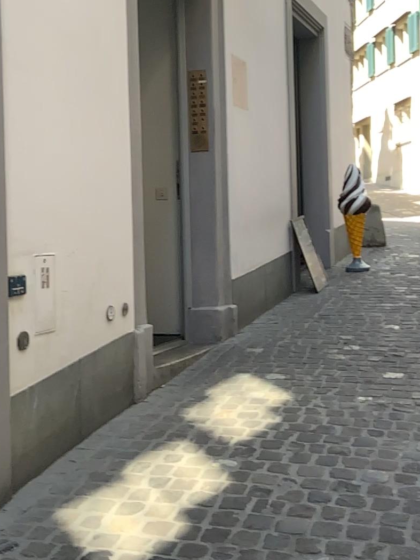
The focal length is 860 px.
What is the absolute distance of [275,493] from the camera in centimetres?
299

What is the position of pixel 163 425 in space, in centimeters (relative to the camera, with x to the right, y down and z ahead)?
(-20, 62, 370)

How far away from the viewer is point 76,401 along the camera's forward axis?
3.61 m

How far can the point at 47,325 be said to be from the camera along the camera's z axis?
3.39 meters

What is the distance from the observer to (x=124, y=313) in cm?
412

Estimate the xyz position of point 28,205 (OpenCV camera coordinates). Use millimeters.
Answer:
(-684, -280, 3219)

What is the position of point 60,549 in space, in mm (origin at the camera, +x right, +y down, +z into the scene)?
(-455, 814, 2682)

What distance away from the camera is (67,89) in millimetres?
3502

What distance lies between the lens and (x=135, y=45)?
4266 mm

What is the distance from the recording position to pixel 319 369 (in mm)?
4484

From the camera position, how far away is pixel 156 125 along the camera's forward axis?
4.88m

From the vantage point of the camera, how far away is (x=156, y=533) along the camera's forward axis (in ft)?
9.01
